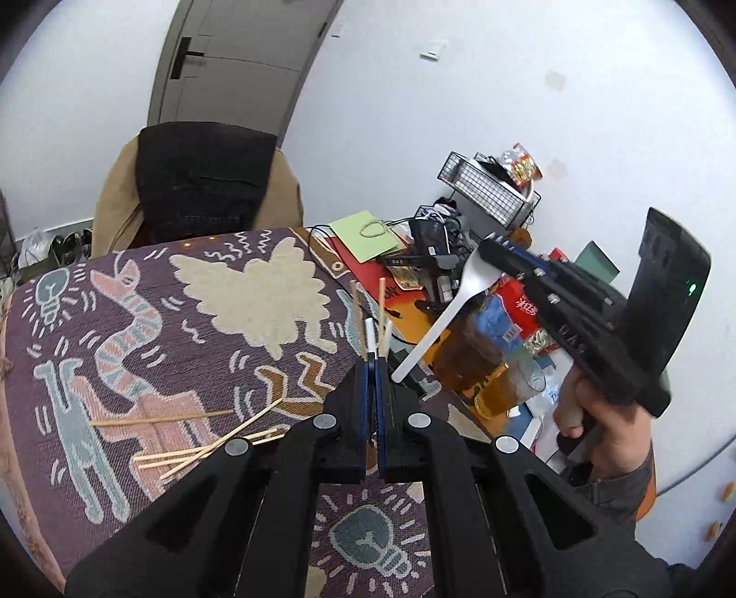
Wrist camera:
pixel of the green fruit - no green fruit in view
